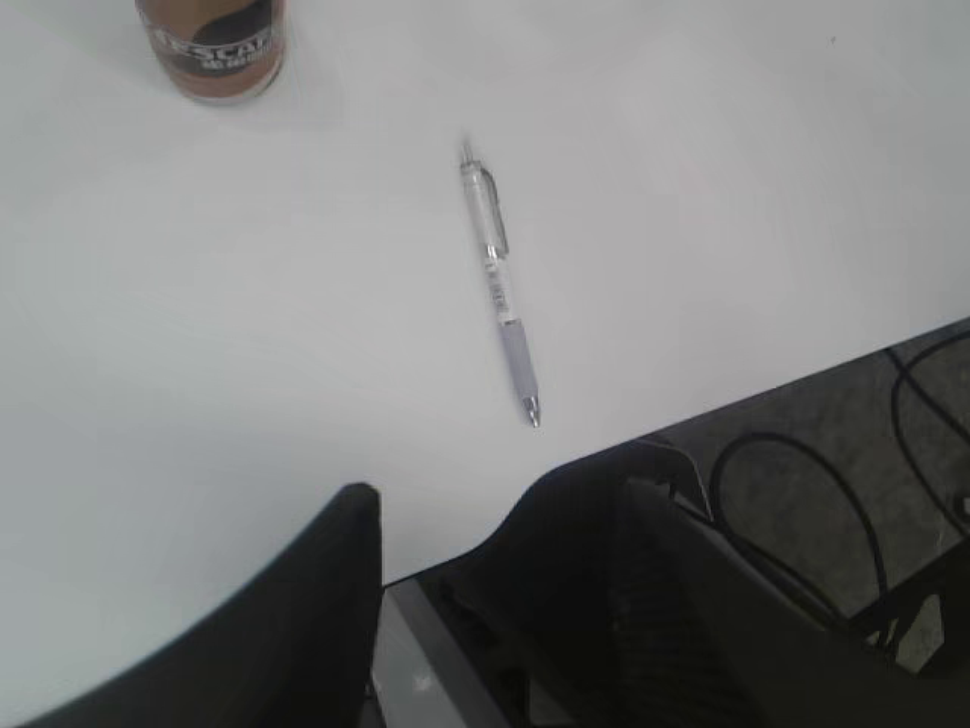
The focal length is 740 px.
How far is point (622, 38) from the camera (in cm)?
41.2
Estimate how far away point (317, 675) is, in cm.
8.3
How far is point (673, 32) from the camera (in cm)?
42.1
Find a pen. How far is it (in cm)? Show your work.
Position in the image: (500, 293)
Edges: (467, 138), (537, 426)
Size in the image = sqrt((537 - 467)**2 + (426 - 138)**2) = 296 px
Actual size ~ 15.2 cm
Distance = focal length * actual size / size in the image = 740 * 15.2 / 296 = 38.0 cm
